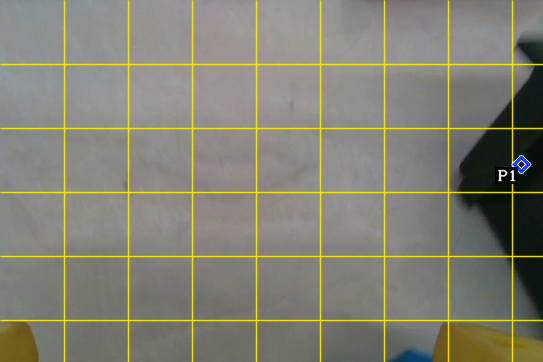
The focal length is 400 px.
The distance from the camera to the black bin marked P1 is 17.5 centimetres.
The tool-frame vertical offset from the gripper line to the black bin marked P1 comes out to 0.8 centimetres up.
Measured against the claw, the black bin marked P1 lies right.
